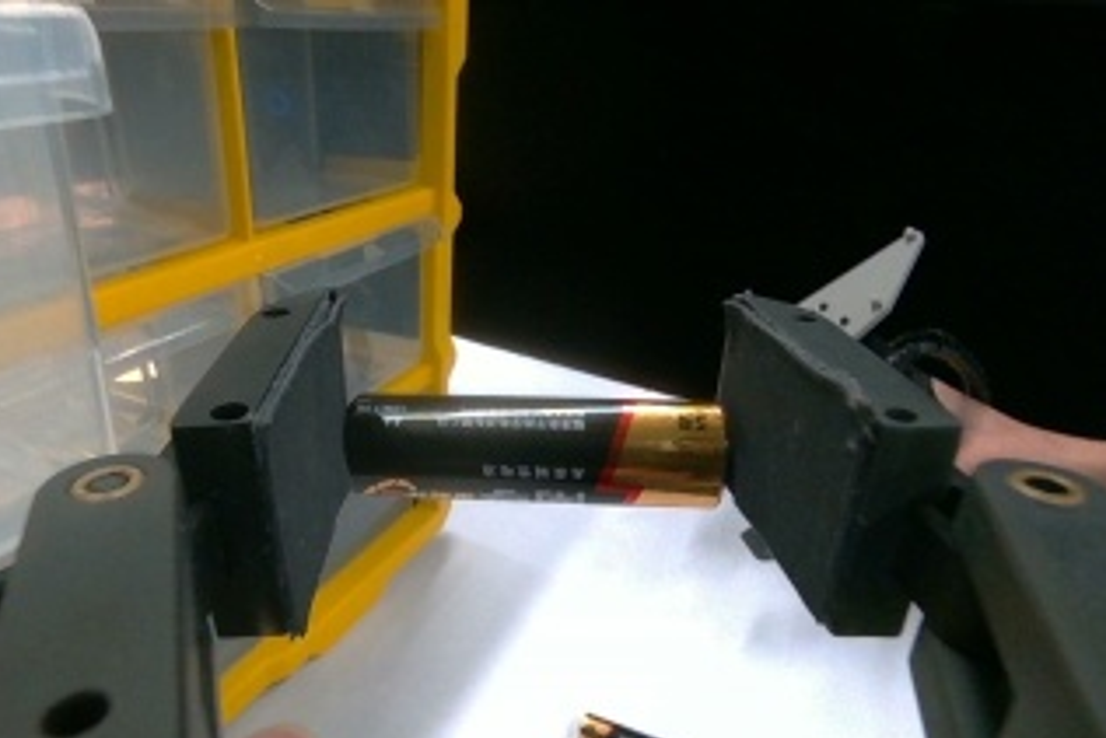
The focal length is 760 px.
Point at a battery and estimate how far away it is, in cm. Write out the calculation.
Location: (530, 452)
Edges: (534, 497), (536, 395)
Size in the image = √((536 - 534)² + (497 - 395)²) = 102 px
Real size ≈ 1.6 cm
Distance = focal length · real size / size in the image = 760 · 1.6 / 102 = 11.9 cm
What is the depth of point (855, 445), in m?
0.080
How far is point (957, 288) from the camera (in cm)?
68.2
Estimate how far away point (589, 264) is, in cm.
81.1
